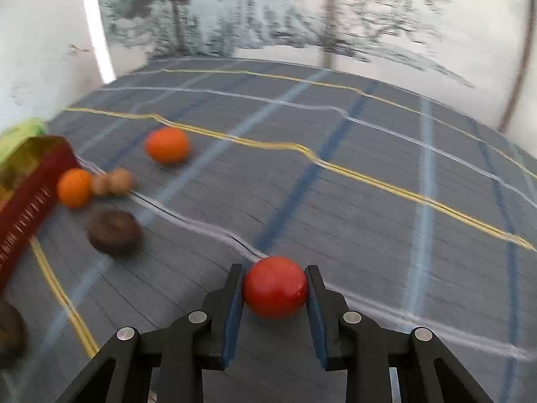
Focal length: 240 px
**Dragging a cursor across the photo from the left edge to the right edge, which would it pass first, the brown disc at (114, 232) or the red ball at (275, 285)?**
the brown disc

**Would lifting the brown disc straight up in the picture leave it on the left side of the image?**
yes

